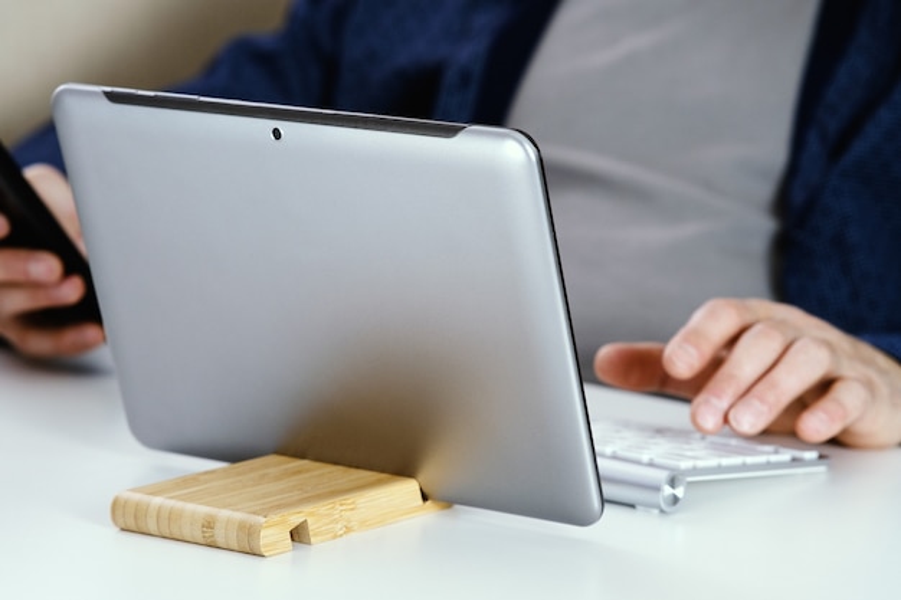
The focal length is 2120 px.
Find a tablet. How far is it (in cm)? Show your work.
Location: (334, 292)
Edges: (62, 146), (589, 430)
Apparent size = √((589 − 62)² + (430 − 146)²) = 599 px
Actual size ≈ 26.6 cm
Distance from the camera = focal length × actual size / apparent size = 2120 × 26.6 / 599 = 94.1 cm
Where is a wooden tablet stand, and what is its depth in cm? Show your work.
Location: (269, 504)
Edges: (111, 510), (445, 504)
Apparent size = √((445 − 111)² + (510 − 504)²) = 334 px
Actual size ≈ 15.0 cm
Distance from the camera = focal length × actual size / apparent size = 2120 × 15.0 / 334 = 95.2 cm
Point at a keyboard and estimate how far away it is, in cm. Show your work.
Location: (684, 462)
Edges: (598, 462), (825, 459)
Apparent size = √((825 − 598)² + (462 − 459)²) = 227 px
Actual size ≈ 11.4 cm
Distance from the camera = focal length × actual size / apparent size = 2120 × 11.4 / 227 = 106.5 cm
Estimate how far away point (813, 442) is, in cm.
118.7
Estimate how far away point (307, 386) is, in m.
0.981
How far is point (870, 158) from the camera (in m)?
1.521
